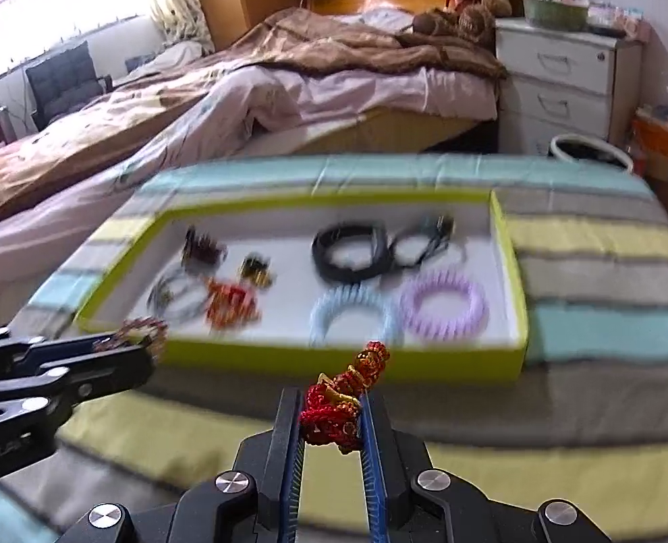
<question>How far is point [432, 30] from where the picture was taken, in centimeters?</question>
<answer>123.2 centimeters</answer>
<question>From the camera, how far is point [74, 519], in centimeters?</question>
<answer>16.3 centimeters</answer>
<question>How far does point [177, 91] lie from the point of view of this shot, in centimeters?</question>
<answer>132.0 centimeters</answer>
<question>Point [550, 311] — depth, in centimeters?</question>
<answer>23.4 centimeters</answer>
